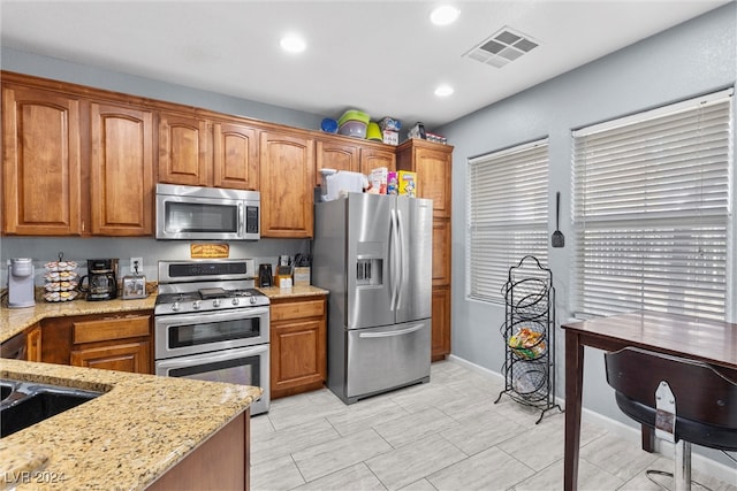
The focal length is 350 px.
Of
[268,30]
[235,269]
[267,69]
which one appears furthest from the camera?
[235,269]

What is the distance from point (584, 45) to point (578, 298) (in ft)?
5.89

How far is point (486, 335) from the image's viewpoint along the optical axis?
3.44 m

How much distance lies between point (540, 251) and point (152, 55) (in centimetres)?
336

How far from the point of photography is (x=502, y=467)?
2.05 meters

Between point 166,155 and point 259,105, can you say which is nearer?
point 166,155

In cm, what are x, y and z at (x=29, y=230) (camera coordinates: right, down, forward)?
(-224, -10, 231)

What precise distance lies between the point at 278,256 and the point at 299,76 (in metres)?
1.65

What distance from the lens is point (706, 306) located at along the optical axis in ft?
6.72

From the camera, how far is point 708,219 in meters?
2.04

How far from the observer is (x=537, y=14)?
204cm

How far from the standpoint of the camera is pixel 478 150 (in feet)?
11.5

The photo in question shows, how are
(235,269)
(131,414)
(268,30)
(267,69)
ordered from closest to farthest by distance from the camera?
(131,414) < (268,30) < (267,69) < (235,269)

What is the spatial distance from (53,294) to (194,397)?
2.23 m

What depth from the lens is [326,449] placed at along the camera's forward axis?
2223 mm

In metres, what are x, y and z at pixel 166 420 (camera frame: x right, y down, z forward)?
(-0.47, 0.41, 0.82)

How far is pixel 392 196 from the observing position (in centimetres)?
304

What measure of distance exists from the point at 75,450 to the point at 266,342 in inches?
82.2

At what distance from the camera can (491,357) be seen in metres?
3.38

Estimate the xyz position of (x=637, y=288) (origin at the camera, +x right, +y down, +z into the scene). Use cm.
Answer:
(181, 29, 235)

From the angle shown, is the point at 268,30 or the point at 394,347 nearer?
the point at 268,30

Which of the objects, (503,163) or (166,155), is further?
(503,163)

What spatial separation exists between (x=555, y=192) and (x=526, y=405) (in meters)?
1.72
